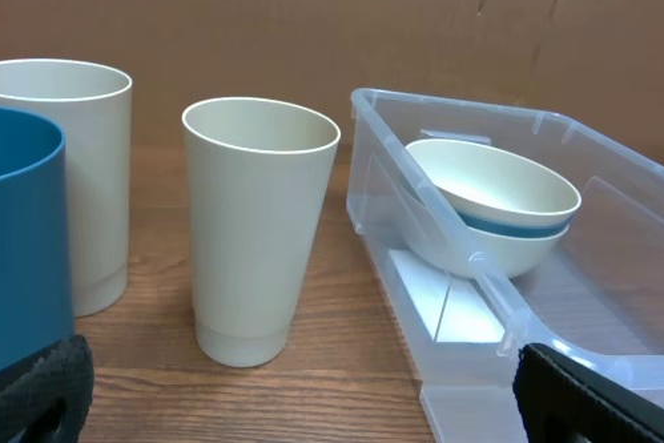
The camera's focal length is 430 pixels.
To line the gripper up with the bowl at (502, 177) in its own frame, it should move 8.6 in right and 4.4 in down.
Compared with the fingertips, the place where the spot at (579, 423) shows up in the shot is lower.
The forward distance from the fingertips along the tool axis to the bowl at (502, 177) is 14.8 in.
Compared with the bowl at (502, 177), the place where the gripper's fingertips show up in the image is lower.
